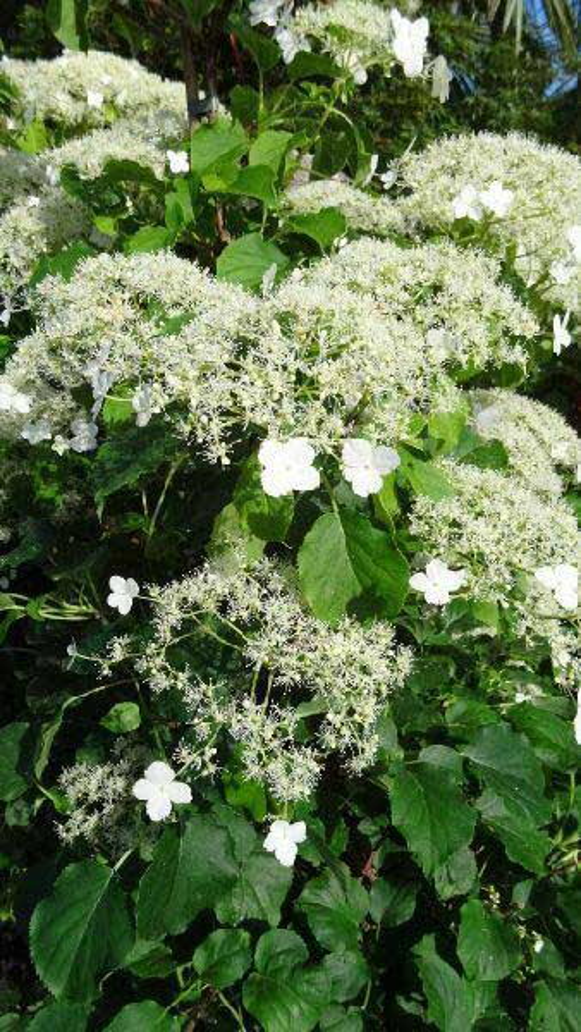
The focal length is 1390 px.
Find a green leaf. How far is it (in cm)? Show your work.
Pixel: (79, 931)
Endpoints: (64, 995), (95, 862)
Apparent size = sqrt((95 - 64)^2 + (995 - 862)^2) = 137 px
Actual size ≈ 7.5 cm
Distance = focal length * actual size / apparent size = 1390 * 7.5 / 137 = 76.1 cm
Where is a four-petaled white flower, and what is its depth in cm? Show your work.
Pixel: (409, 42)
Endpoints: (397, 11), (413, 76)
Apparent size = sqrt((413 - 397)^2 + (76 - 11)^2) = 67 px
Actual size ≈ 4.4 cm
Distance = focal length * actual size / apparent size = 1390 * 4.4 / 67 = 91.3 cm
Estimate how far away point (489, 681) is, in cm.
86.5
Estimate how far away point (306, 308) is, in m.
0.720
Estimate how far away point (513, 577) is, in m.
0.835
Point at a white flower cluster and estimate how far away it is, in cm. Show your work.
Pixel: (272, 671)
Endpoints: (155, 602), (379, 740)
Apparent size = sqrt((379 - 155)^2 + (740 - 602)^2) = 263 px
Actual size ≈ 14.1 cm
Distance = focal length * actual size / apparent size = 1390 * 14.1 / 263 = 74.5 cm
